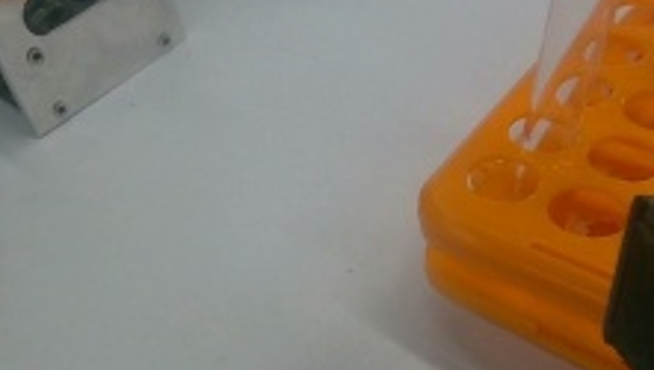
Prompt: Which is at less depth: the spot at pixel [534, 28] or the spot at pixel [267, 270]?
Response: spot at pixel [267, 270]

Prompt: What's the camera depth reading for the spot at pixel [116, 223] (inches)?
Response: 10.1

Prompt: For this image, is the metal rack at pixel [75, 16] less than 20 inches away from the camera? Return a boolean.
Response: True

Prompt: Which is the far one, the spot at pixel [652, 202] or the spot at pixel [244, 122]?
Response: spot at pixel [244, 122]

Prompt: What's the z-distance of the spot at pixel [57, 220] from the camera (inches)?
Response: 10.3

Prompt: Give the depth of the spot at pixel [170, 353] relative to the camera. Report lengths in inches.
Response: 8.1

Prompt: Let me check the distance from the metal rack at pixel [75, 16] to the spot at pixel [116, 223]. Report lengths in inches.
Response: 4.4

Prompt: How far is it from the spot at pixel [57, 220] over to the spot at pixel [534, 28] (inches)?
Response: 9.2

